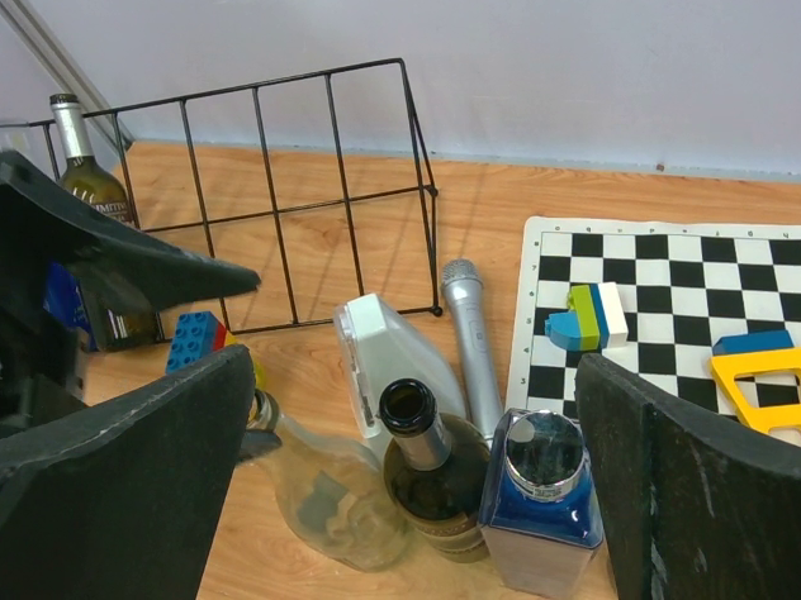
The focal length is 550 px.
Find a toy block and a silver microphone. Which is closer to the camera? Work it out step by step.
Toy block: pixel (757, 341), depth ≈ 52.9 cm
Silver microphone: pixel (463, 286), depth ≈ 60.8 cm
Depths: 52.9 < 60.8
Answer: toy block
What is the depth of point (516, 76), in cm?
67.7
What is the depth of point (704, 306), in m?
0.592
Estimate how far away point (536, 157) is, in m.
0.776
